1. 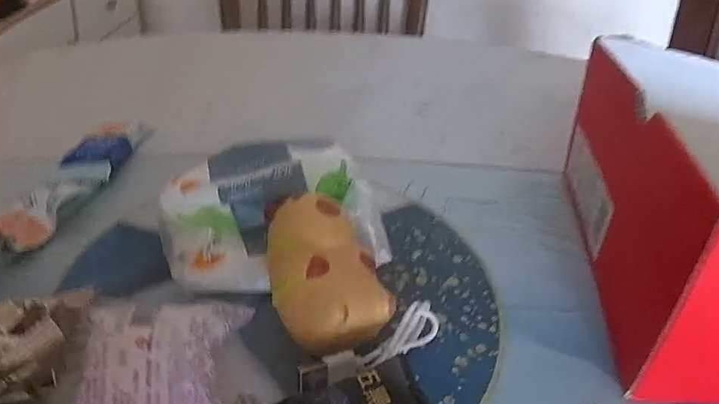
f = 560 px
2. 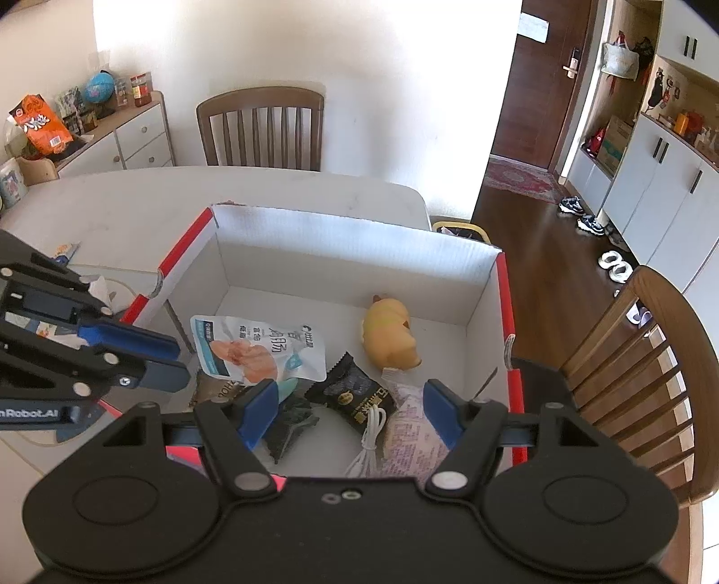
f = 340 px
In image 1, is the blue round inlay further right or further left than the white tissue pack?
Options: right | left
right

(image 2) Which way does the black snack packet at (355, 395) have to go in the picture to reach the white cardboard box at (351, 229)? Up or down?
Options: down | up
up

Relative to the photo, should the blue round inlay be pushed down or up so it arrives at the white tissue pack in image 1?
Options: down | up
up

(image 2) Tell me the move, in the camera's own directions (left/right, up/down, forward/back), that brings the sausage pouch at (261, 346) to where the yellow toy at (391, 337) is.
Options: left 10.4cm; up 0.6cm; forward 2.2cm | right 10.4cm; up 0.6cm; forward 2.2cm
right 10.4cm; up 0.6cm; forward 2.2cm

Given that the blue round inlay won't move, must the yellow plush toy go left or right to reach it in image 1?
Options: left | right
right

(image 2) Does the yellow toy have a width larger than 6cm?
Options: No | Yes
No

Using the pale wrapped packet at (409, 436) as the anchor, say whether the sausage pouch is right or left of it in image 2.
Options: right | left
left

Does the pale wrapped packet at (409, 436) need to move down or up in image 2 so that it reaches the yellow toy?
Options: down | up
up

